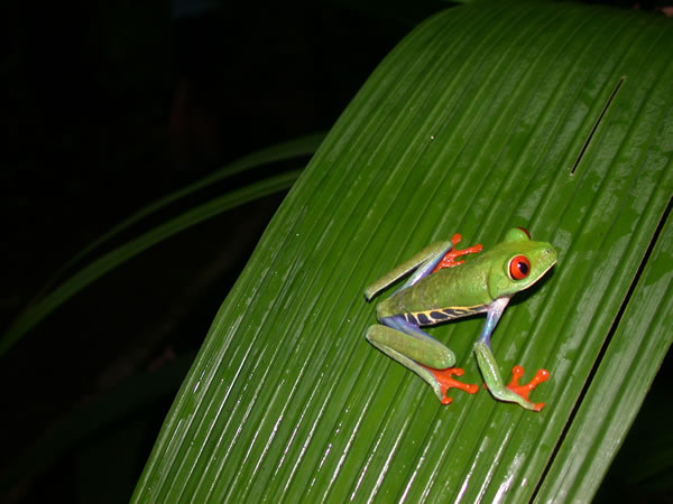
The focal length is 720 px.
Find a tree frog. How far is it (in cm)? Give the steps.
Location: (452, 301)
Edges: (396, 360), (546, 243)
Size in pixels = √((546 − 396)² + (360 − 243)²) = 190 px
True size ≈ 5.0 cm
Distance from the camera = focal length × true size ÷ size in pixels = 720 × 5.0 ÷ 190 = 18.9 cm
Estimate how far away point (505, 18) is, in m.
0.21
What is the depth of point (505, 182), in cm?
18.8
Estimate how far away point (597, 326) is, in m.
0.16
